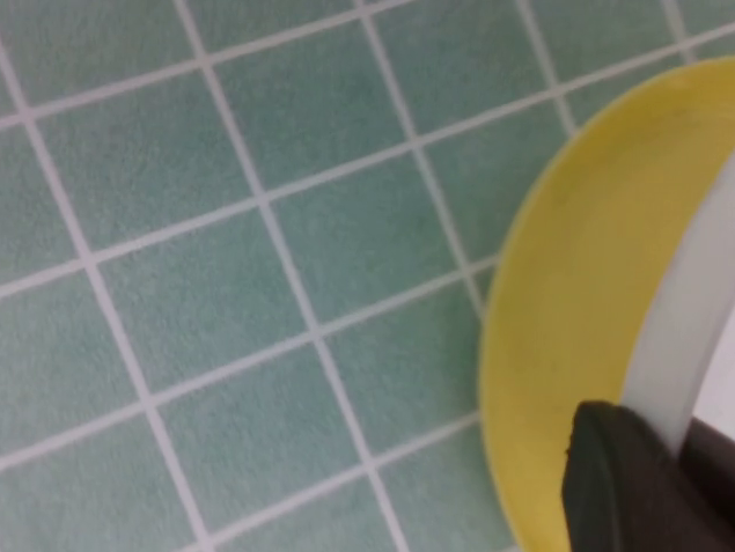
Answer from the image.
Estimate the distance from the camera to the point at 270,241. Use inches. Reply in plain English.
Somewhere near 9.1 inches.
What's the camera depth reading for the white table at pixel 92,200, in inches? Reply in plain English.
No white table in view, so I can't say.
